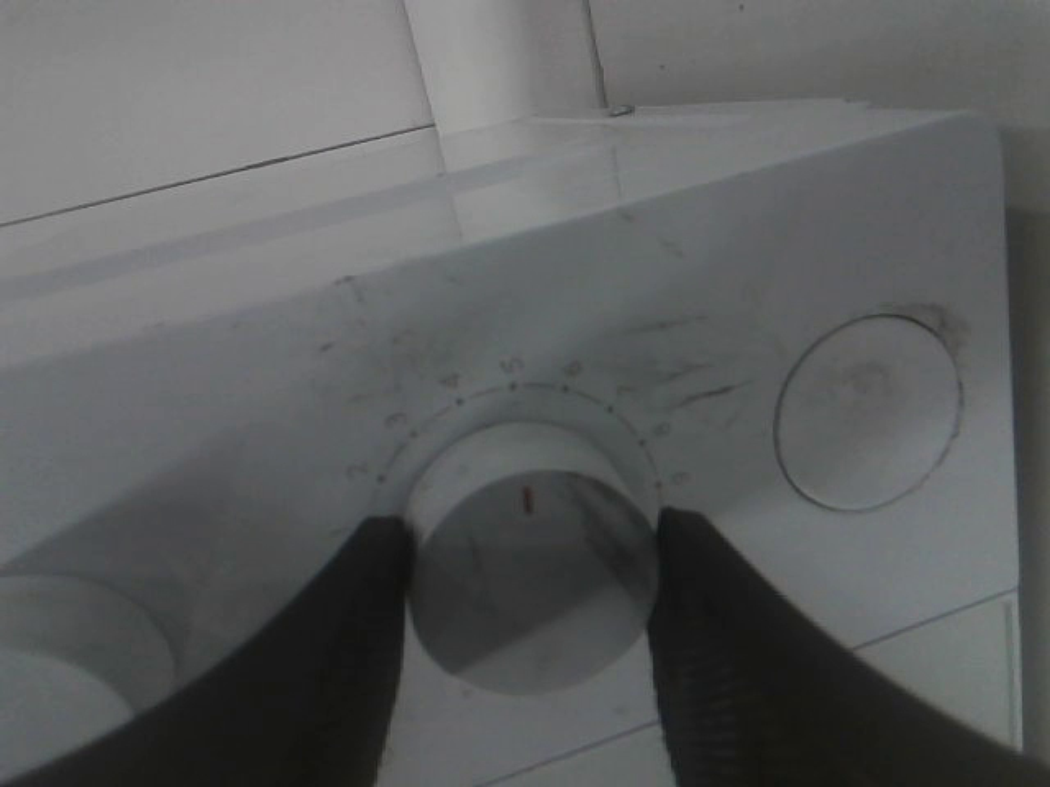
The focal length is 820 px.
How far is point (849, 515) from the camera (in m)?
0.150
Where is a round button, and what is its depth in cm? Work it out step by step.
Location: (865, 410)
Endpoints: (793, 487), (940, 340)
Size in the image = sqrt((940 - 793)^2 + (487 - 340)^2) = 208 px
Real size: about 3.6 cm
Depth = focal length * real size / size in the image = 820 * 3.6 / 208 = 14.2 cm
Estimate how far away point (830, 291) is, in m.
0.137
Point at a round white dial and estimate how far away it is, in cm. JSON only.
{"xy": [527, 527], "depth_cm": 11.4}
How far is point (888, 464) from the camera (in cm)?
14.9
